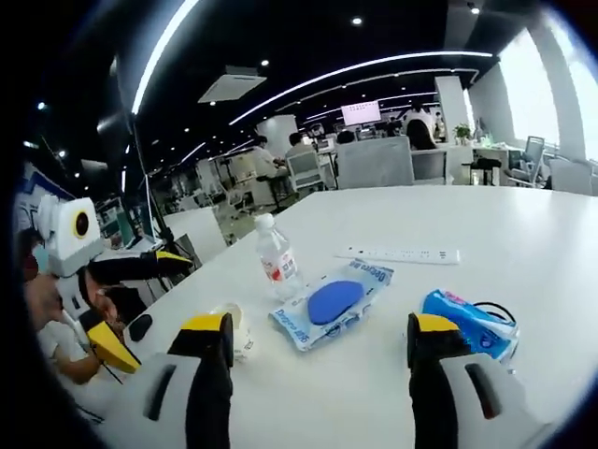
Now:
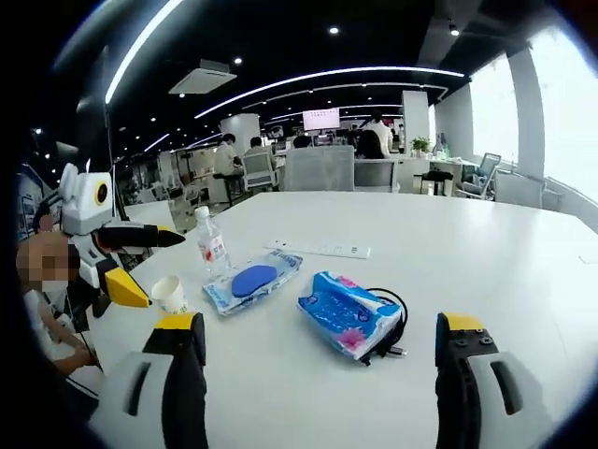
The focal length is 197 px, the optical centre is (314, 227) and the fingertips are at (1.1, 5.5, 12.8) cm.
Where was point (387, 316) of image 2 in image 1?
[514, 340]
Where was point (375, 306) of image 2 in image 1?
[506, 330]
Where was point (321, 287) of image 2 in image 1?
[435, 310]
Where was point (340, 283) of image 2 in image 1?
[458, 304]
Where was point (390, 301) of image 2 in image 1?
[501, 317]
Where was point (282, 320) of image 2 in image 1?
[381, 350]
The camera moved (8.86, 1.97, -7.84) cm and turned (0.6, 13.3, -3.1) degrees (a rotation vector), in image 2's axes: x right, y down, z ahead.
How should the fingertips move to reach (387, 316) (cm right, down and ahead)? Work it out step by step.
Same point in image 1: (514, 340)
Lens distortion: too large to triangulate
Estimated depth ≈ 22.7 cm
Right of the camera ≈ 9.6 cm
Down from the camera ≈ 11.6 cm
Offset = (right, down, depth) - fingertips = (9.6, 11.6, 22.7) - (1.1, 5.5, 12.8) = (8.5, 6.1, 9.9) cm
Would the fingertips close on that exact spot? no
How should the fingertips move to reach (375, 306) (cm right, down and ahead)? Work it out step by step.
Same point in image 1: (506, 330)
Lens distortion: too large to triangulate
Estimated depth ≈ 24.4 cm
Right of the camera ≈ 8.2 cm
Down from the camera ≈ 10.6 cm
Offset = (right, down, depth) - fingertips = (8.2, 10.6, 24.4) - (1.1, 5.5, 12.8) = (7.1, 5.1, 11.6) cm
Would the fingertips close on that exact spot? no
